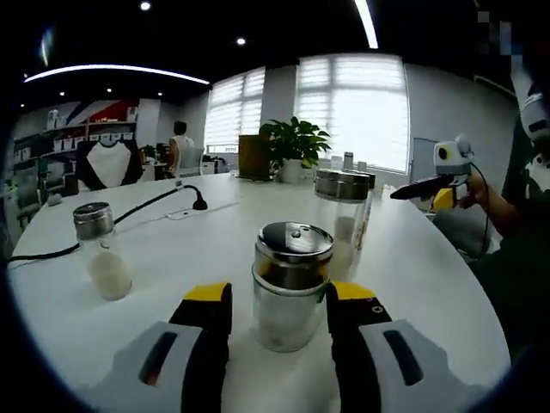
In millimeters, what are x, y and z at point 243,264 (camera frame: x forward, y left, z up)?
(208, 46, -73)

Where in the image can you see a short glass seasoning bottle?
[290,287]

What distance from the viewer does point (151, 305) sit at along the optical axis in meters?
0.114

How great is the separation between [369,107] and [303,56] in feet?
4.584

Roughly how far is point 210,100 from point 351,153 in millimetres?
3896

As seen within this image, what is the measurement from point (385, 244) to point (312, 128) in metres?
0.794

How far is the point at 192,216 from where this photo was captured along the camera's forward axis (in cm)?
34.9

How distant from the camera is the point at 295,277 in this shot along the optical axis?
0.264 ft

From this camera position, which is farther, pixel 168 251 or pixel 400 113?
pixel 400 113

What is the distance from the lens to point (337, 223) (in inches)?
6.15

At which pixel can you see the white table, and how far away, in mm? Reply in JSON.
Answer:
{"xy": [171, 258], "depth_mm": 193}

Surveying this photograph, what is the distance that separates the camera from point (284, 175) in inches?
37.22

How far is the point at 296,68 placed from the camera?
7.601 ft

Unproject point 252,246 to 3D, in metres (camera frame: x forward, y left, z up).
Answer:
(0.257, 0.042, -0.061)

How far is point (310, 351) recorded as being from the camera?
99 mm

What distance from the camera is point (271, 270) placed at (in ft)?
0.271

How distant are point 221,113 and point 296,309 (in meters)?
4.099

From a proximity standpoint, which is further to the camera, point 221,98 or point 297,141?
point 221,98

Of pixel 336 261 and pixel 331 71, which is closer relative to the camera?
pixel 336 261

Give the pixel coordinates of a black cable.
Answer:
[131, 212]
